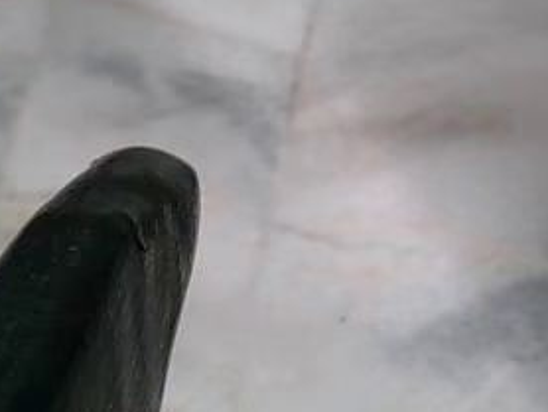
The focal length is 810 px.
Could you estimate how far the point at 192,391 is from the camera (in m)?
0.76

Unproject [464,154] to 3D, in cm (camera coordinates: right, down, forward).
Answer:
(19.2, -5.1, 78.7)

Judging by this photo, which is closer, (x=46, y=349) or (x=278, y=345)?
(x=46, y=349)

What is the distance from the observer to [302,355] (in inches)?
29.80

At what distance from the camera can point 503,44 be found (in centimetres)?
81.3

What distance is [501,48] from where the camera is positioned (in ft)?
2.67

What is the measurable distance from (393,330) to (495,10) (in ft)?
1.16

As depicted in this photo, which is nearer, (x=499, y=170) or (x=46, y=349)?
(x=46, y=349)

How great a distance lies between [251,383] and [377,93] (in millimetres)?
311

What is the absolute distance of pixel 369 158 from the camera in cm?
79.7

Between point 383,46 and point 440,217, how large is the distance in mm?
194

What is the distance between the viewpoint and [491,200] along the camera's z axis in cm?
77.3

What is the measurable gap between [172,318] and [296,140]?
70.6cm

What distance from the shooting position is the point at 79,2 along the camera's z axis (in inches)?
34.69

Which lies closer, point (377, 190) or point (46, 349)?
point (46, 349)

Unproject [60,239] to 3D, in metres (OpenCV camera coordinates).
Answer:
(-0.019, 0.003, 0.074)

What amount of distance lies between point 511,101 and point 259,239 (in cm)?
29.3

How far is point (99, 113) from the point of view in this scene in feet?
2.77

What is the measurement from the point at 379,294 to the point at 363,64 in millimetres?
241

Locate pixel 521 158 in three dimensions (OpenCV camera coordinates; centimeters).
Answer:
(24.9, -4.7, 78.0)

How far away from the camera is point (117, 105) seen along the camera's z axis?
0.84 m
